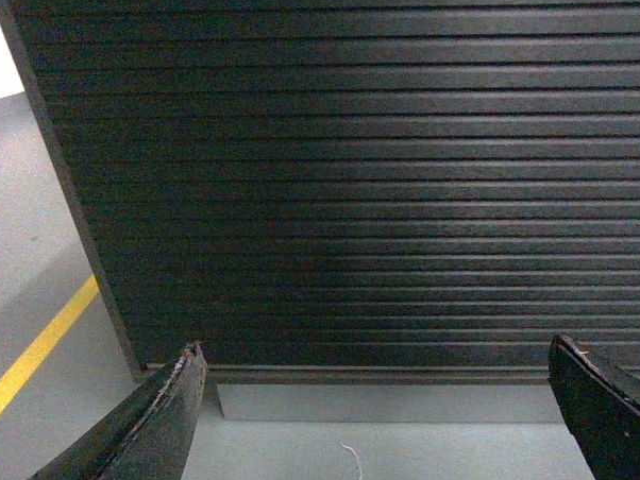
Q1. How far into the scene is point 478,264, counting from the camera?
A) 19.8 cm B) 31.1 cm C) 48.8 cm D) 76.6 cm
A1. C

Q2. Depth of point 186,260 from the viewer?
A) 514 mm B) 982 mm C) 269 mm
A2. A

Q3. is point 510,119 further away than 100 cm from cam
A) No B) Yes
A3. A

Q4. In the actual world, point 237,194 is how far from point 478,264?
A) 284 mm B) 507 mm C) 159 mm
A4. A

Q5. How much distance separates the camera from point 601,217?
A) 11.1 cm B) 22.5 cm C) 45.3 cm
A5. C

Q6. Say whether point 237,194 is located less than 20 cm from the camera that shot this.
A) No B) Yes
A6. A

